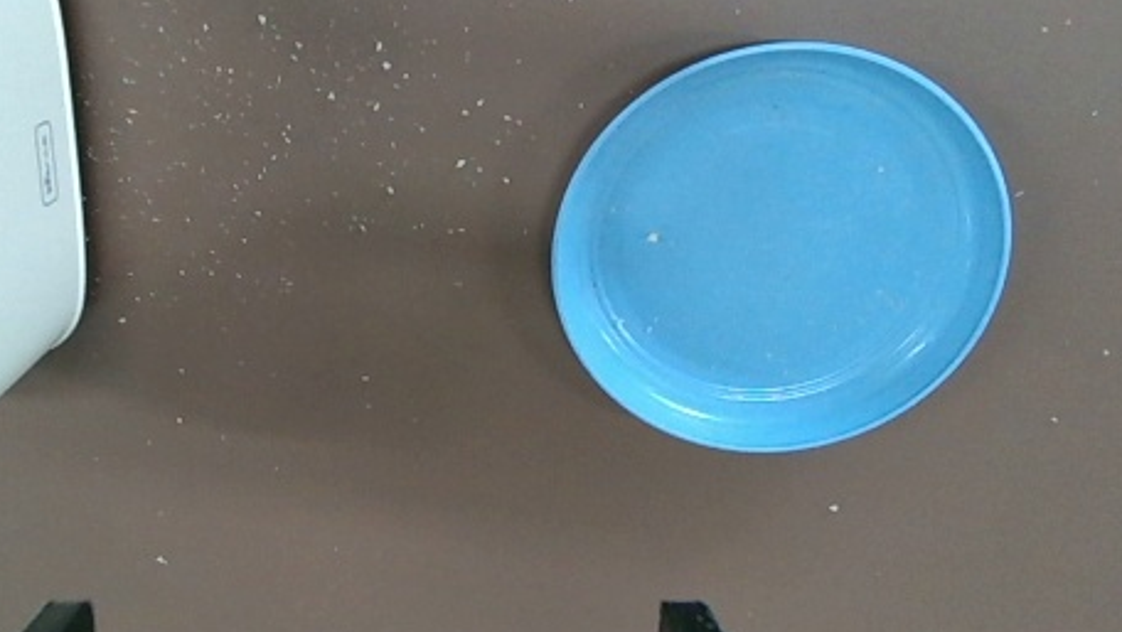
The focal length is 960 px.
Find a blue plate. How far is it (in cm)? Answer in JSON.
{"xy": [786, 227], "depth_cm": 43.5}
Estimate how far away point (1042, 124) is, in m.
0.412
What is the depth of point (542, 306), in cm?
47.1
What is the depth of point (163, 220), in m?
0.473
